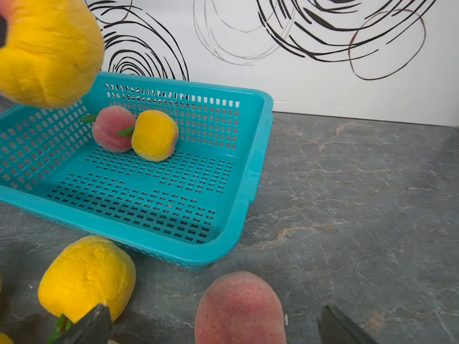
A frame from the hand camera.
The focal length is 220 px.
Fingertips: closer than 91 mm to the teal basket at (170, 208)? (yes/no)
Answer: no
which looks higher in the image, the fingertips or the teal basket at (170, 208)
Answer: the teal basket at (170, 208)
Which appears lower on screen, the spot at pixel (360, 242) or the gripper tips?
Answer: the gripper tips
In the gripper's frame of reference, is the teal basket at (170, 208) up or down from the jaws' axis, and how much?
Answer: down: 98 mm
